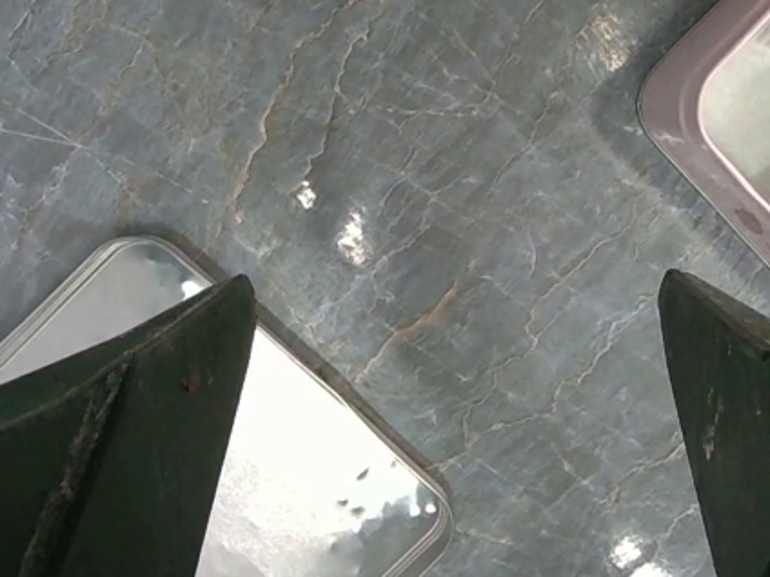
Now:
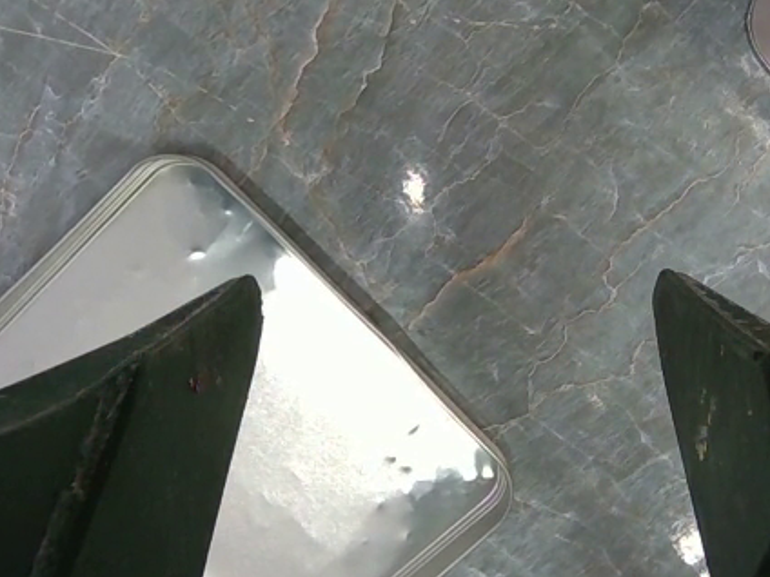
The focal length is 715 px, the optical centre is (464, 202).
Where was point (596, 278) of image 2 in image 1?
[519, 329]
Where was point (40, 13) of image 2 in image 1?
[2, 109]
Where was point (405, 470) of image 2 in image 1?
[356, 511]
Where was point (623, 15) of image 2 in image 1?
[534, 102]
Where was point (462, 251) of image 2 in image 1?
[401, 310]
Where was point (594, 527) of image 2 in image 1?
[527, 549]
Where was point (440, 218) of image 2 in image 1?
[380, 282]
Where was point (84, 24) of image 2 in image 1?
[45, 118]
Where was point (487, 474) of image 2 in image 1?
[430, 509]
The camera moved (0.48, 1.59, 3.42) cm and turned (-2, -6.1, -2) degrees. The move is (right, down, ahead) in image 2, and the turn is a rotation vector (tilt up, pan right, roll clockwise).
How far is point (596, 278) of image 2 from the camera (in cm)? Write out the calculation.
Same point in image 1: (519, 329)
Lens distortion: small
Corrected for the turn = (519, 329) rotated by (2, 6.1, 2) degrees = (592, 308)
Shift in y = 308 - 278 = 30 px
Pixels from centre = 308 - 202 = 106 px
Depth = (focal length · move down - pixels from centre · move ahead) / shift = (715 · 1.59 - 106 · 3.42) / 30 = (1136.85 - 362.52) / 30 = 774.33 / 30 = 25.8 cm
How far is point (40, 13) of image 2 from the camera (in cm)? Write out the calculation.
Same point in image 1: (2, 109)
Lens distortion: small
Corrected for the turn = (2, 109) rotated by (2, 6.1, 2) degrees = (105, 76)
Shift in x = 105 - 40 = 65 px
Pixels from centre = 105 - 464 = -359 px
Depth = (focal length · move right - pixels from centre · move ahead) / shift = (715 · 0.48 - (-359) · 3.42) / 65 = (343.2 - (-1227.78)) / 65 = 1570.98 / 65 = 24.2 cm
